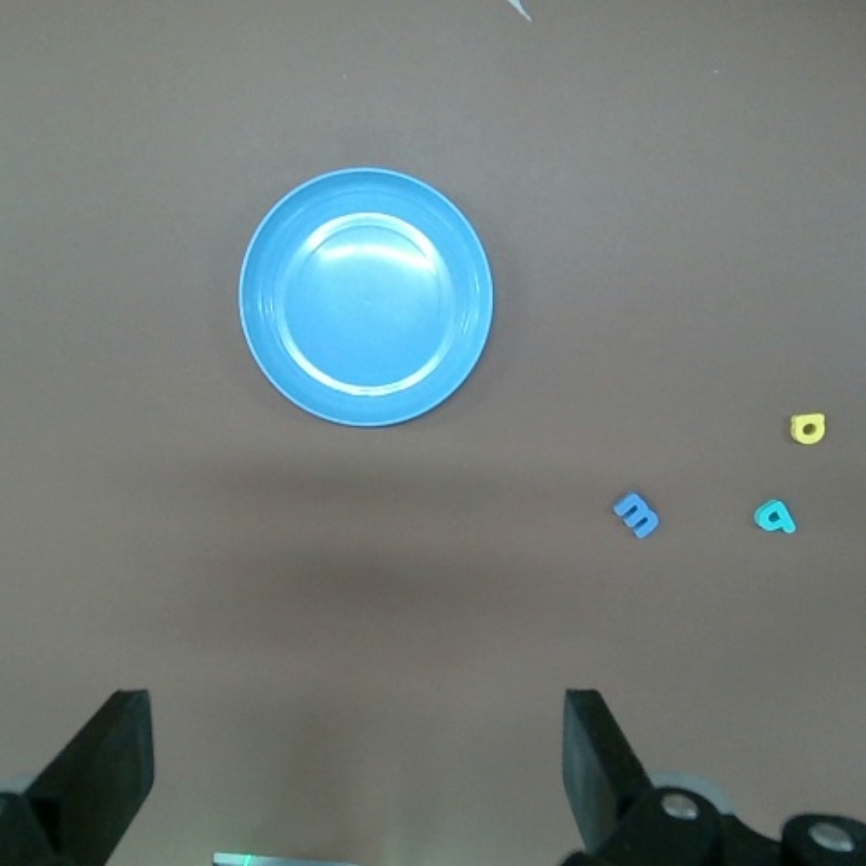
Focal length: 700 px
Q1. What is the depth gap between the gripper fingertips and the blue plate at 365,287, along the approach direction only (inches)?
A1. Approximately 16.1 inches

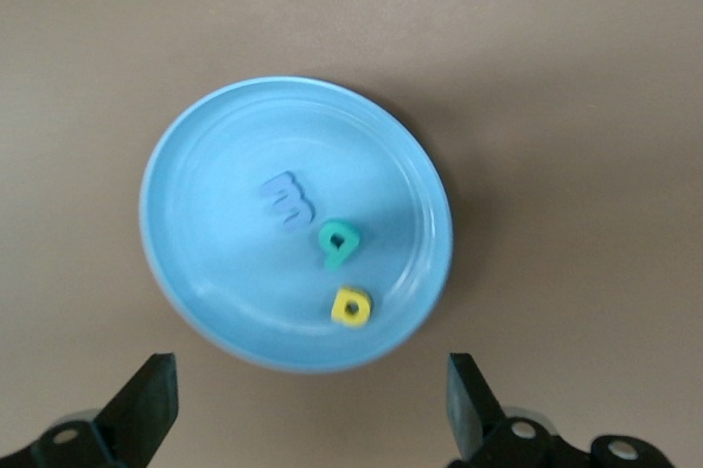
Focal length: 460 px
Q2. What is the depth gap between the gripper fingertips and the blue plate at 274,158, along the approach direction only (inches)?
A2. Approximately 5.2 inches

